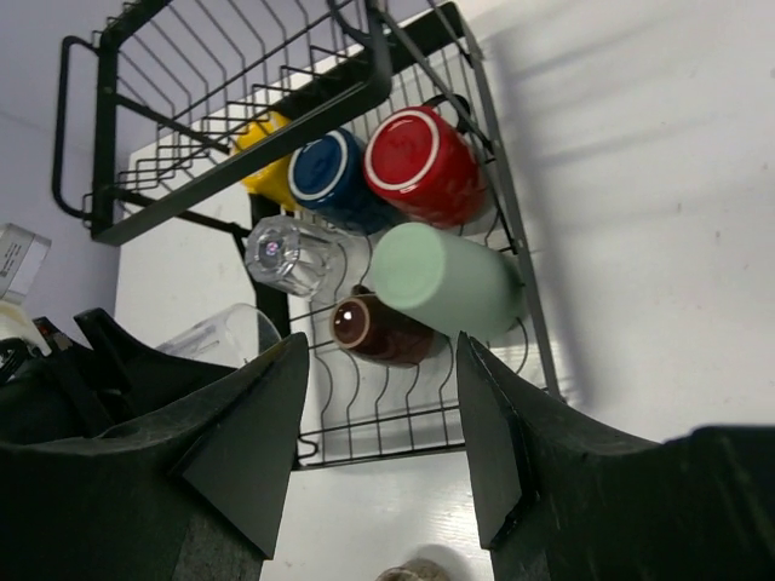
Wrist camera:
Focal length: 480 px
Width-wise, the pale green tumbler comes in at three inches.
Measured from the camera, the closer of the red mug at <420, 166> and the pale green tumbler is the pale green tumbler.
